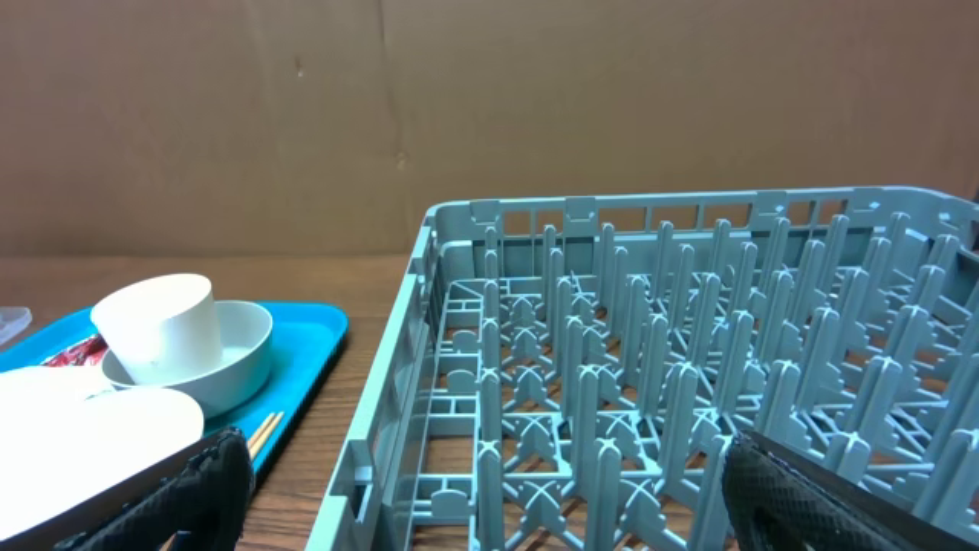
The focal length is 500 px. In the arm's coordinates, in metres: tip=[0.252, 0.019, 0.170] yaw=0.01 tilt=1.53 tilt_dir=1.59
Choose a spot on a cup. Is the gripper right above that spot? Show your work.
Cup: at (153, 320)
Where the gripper would land: below the picture
Offset right in the picture ≈ -0.236 m
Offset up in the picture ≈ 0.217 m
Picture right, in the arm's axes = (cos(yaw), sin(yaw)) = (cos(0.01), sin(0.01)) = (1.000, 0.010)
Picture up, in the arm's axes = (-sin(yaw), cos(yaw)) = (-0.010, 1.000)
Move = offset right × picture right + offset up × picture up = -0.236 × (1.000, 0.010) + 0.217 × (-0.010, 1.000) = (-0.238, 0.215) m
Target = tip + move = (0.252, 0.019) + (-0.238, 0.215) = (0.014, 0.234) m
Distance to move = √((-0.238)² + 0.215²) = 0.321 m
Lined up (within 0.02 m)? 0.321 ≥ 0.02, so no
